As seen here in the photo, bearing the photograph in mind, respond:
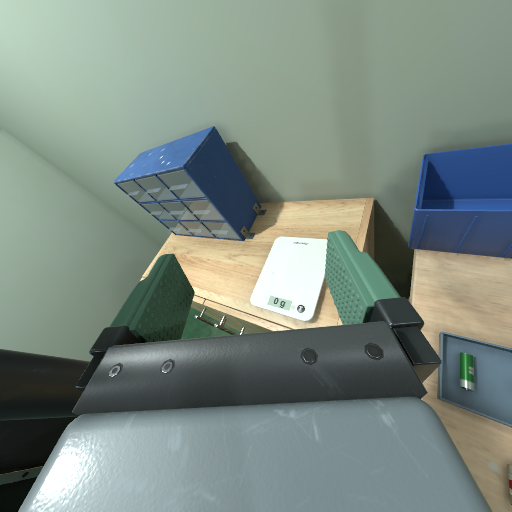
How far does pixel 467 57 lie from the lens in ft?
0.95

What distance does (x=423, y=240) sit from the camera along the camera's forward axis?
395 millimetres

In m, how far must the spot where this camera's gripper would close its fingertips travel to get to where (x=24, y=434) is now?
0.35

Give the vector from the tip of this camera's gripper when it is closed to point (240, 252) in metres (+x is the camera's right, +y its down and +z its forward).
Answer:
(-0.049, -0.018, 0.528)

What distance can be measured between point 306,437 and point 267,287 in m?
0.48

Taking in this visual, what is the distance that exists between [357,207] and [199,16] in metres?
0.52

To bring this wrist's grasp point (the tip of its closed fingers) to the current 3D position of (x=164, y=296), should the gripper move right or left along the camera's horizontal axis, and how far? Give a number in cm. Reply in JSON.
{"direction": "left", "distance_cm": 4.7}

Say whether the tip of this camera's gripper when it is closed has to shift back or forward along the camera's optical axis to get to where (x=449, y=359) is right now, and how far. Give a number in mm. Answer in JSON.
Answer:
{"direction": "forward", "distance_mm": 184}

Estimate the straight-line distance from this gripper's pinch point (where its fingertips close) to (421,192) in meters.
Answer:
0.40

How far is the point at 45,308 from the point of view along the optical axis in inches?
51.02

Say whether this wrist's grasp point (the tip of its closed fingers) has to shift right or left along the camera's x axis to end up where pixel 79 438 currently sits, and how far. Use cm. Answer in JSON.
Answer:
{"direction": "left", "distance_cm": 4.3}

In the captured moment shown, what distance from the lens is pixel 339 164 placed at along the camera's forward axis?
50.4 cm

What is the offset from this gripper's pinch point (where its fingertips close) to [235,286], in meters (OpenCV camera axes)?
(-0.059, 0.084, 0.459)

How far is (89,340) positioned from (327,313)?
1.85 meters

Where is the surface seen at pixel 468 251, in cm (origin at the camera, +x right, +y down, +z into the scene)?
(39.8, -0.8, 37.3)

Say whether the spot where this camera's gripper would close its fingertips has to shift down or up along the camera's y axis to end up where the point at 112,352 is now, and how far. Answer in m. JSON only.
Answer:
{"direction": "down", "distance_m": 0.027}

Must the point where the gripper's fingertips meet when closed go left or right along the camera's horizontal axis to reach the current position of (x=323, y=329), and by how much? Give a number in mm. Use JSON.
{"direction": "right", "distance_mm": 23}

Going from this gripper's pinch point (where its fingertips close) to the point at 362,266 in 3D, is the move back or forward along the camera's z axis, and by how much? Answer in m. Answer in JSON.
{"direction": "back", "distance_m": 0.043}

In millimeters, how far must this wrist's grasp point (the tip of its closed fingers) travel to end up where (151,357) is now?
78

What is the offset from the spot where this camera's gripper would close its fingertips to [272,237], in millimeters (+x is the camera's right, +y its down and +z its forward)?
(54, -65, 501)
